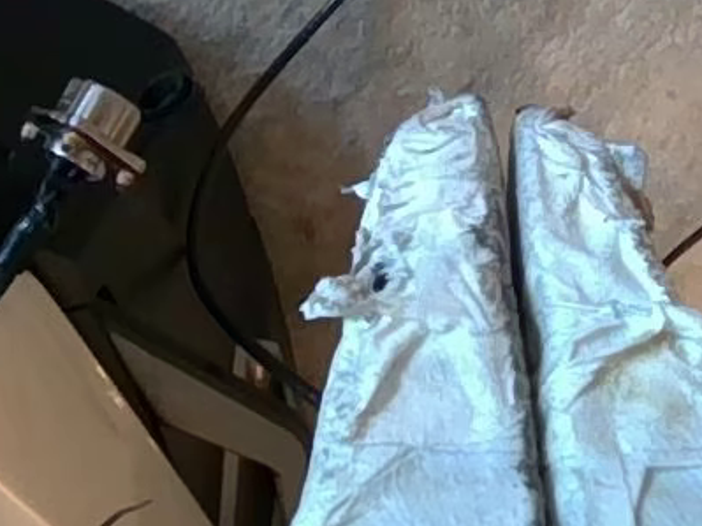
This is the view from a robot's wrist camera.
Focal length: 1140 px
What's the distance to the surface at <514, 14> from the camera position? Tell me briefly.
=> The distance from the camera to the surface at <514, 14> is 21.3 inches.
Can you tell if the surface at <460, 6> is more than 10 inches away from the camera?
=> yes
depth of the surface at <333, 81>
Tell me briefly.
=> The estimated depth of the surface at <333, 81> from the camera is 22.6 inches.
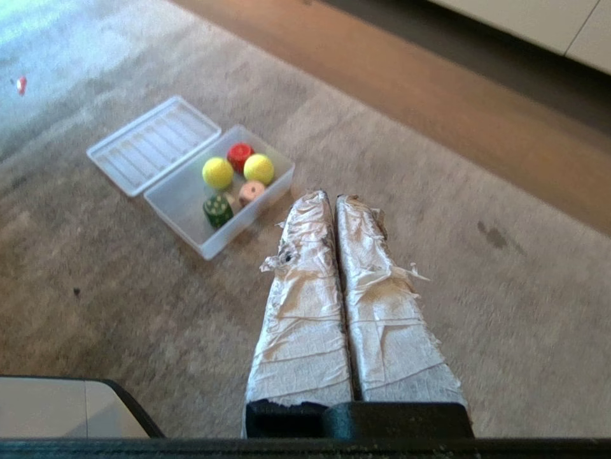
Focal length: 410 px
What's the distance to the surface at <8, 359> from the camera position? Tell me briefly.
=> The distance from the camera to the surface at <8, 359> is 28.1 inches.
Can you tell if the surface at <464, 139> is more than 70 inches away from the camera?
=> no
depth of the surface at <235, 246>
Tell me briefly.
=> The estimated depth of the surface at <235, 246> from the camera is 33.2 inches.
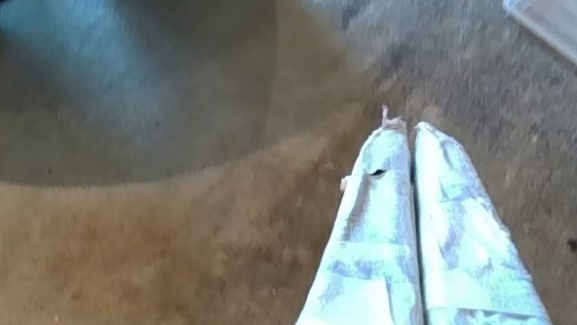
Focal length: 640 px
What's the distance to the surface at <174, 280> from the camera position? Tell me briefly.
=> The distance from the camera to the surface at <174, 280> is 29.7 inches.
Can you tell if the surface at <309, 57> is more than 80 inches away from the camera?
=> no
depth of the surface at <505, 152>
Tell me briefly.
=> The estimated depth of the surface at <505, 152> from the camera is 30.7 inches.
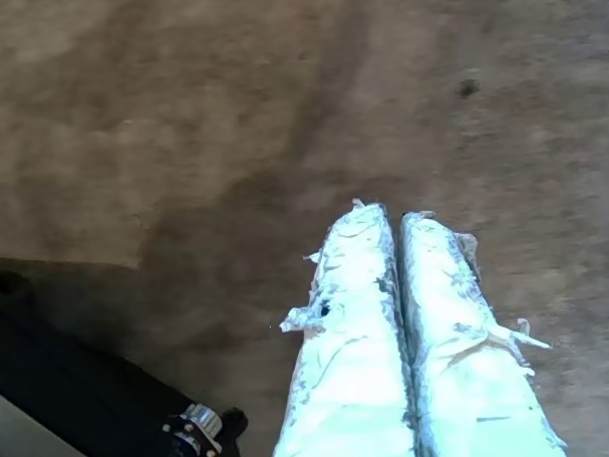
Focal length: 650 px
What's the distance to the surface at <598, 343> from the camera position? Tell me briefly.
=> The distance from the camera to the surface at <598, 343> is 22.5 inches.
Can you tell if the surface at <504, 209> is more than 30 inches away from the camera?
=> no
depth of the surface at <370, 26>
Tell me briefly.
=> The estimated depth of the surface at <370, 26> from the camera is 21.2 inches.
